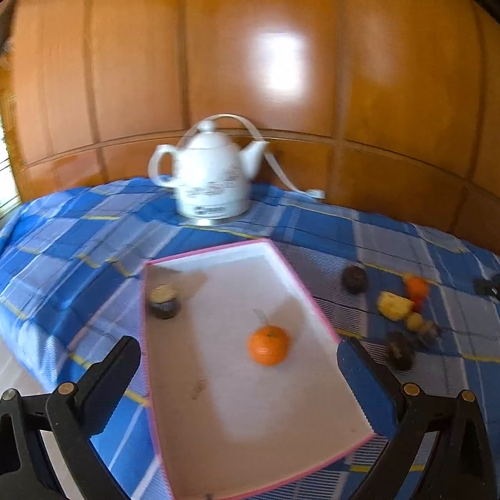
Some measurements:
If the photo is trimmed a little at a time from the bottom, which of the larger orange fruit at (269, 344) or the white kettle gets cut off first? the larger orange fruit
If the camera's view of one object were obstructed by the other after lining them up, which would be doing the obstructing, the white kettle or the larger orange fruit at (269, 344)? the larger orange fruit
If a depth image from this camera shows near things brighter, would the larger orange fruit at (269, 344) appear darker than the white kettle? no
